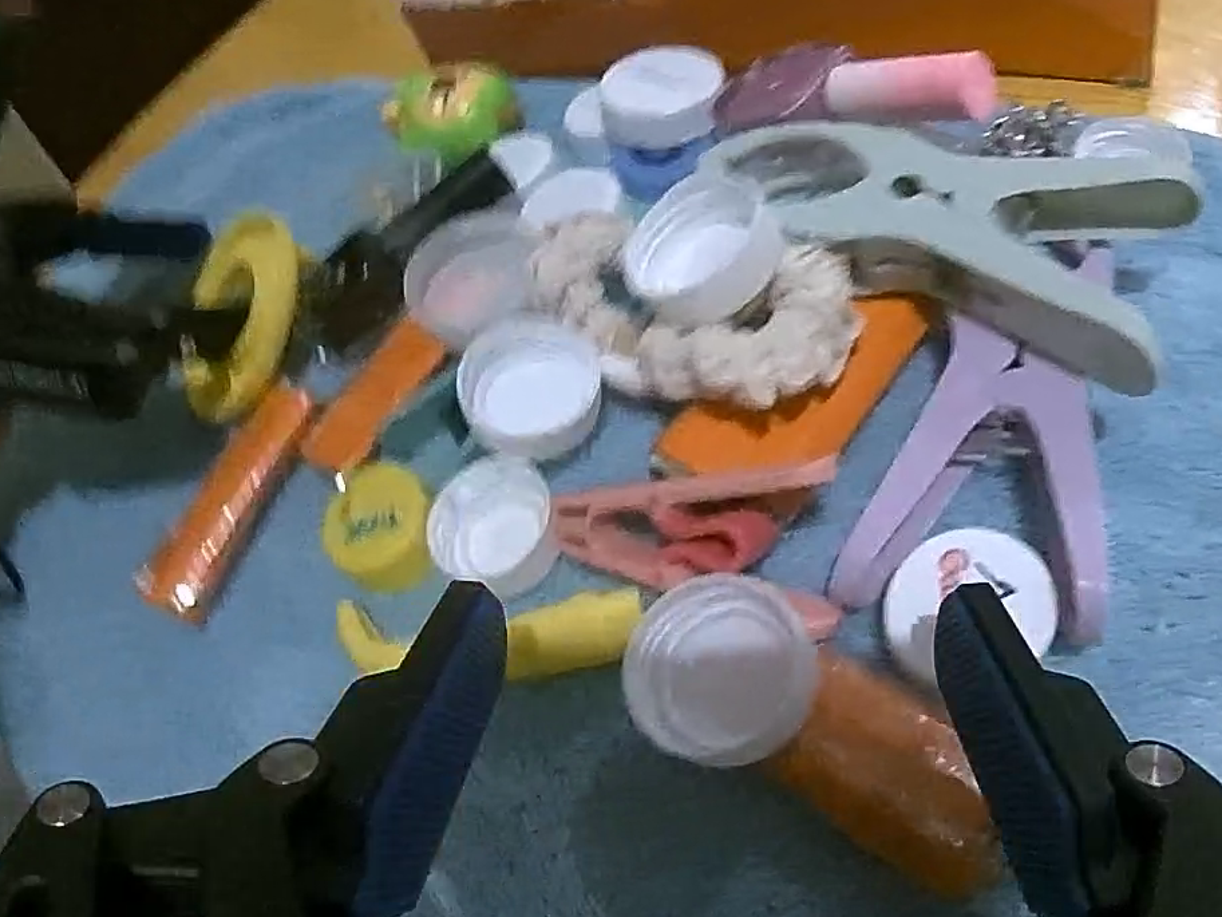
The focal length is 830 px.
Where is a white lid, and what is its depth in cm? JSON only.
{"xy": [718, 664], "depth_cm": 12.5}
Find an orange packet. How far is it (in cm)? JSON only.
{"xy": [189, 561], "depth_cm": 18.3}
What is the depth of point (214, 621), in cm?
18.2
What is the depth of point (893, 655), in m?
0.137
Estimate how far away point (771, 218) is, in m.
0.160
